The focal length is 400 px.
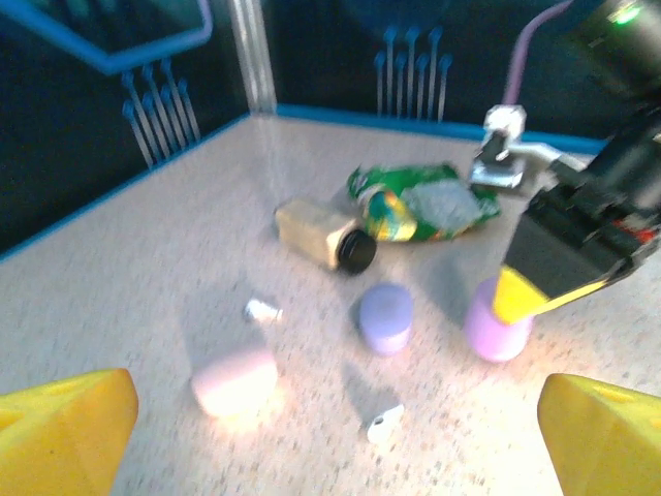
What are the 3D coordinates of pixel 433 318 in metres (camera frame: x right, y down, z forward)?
(0.086, 0.060, 0.336)

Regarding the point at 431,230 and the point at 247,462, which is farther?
the point at 431,230

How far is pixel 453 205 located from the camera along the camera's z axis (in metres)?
0.418

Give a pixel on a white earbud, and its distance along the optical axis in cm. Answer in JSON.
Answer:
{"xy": [383, 422], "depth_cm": 25.5}

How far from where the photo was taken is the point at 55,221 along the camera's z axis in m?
0.538

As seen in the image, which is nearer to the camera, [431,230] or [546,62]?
[431,230]

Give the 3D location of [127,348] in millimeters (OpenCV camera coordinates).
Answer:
(-172, 86, 339)

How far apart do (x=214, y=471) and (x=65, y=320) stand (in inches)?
8.80

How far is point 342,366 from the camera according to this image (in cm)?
30.7

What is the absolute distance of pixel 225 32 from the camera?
71.9 cm

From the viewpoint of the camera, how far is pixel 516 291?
25.4 cm

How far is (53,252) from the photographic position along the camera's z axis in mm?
465

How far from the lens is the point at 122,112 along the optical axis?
587 millimetres

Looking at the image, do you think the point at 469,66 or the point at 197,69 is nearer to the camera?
the point at 469,66

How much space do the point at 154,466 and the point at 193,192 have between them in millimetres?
368

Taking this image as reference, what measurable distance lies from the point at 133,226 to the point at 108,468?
0.460m

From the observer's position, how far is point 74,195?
55.3 centimetres

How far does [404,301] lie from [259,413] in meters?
0.136
